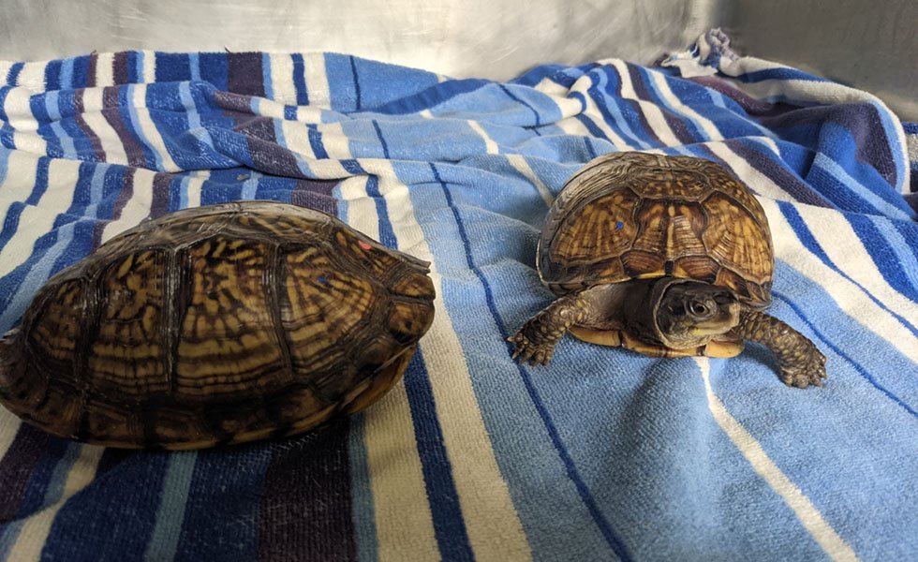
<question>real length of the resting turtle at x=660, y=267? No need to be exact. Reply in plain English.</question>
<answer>Approximately 14 centimeters.</answer>
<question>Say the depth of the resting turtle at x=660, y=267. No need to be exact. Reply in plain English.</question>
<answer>Close to 32 centimeters.</answer>
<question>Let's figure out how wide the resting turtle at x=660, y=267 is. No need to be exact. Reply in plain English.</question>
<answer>About 9 centimeters, judging by the image.</answer>
